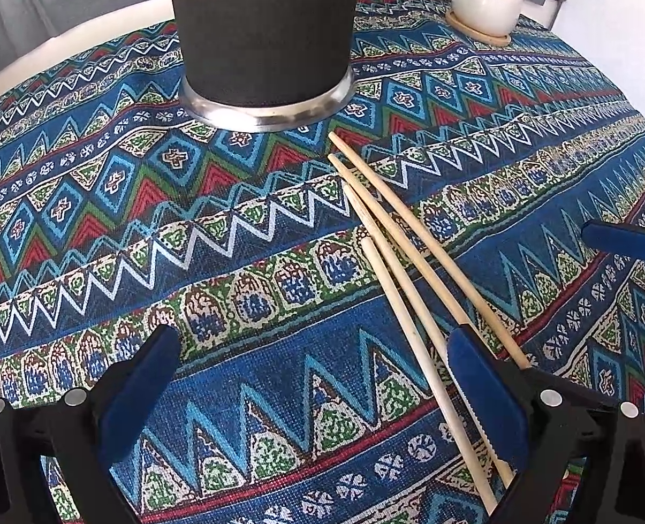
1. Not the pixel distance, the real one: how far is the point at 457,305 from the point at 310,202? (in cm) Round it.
~8 centimetres
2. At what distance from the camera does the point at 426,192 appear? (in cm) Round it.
~16 centimetres
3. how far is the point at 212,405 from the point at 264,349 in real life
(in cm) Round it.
~3 centimetres
